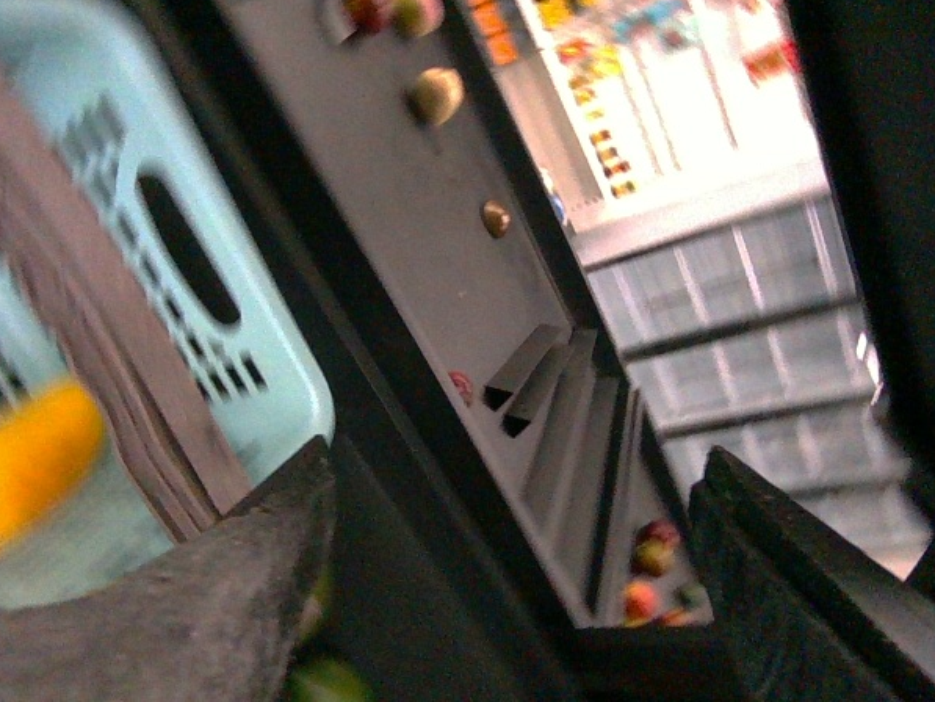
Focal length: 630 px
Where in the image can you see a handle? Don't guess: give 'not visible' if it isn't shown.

(93, 343)

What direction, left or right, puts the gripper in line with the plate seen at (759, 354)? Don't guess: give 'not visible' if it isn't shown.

not visible

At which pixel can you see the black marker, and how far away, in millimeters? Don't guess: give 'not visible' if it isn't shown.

not visible

